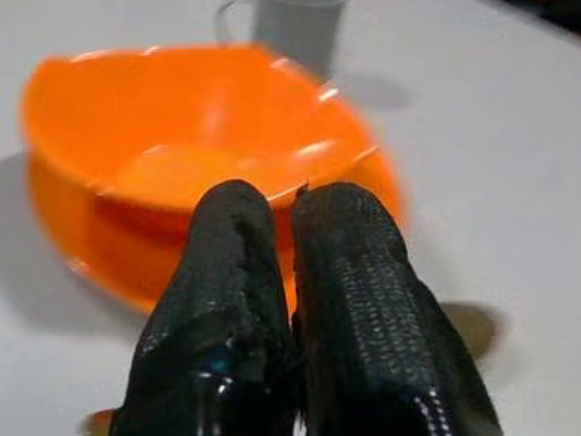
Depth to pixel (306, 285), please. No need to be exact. 75 mm
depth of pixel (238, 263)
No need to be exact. 72 mm
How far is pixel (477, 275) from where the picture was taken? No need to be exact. 359 mm
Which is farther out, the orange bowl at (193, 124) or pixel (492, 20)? pixel (492, 20)
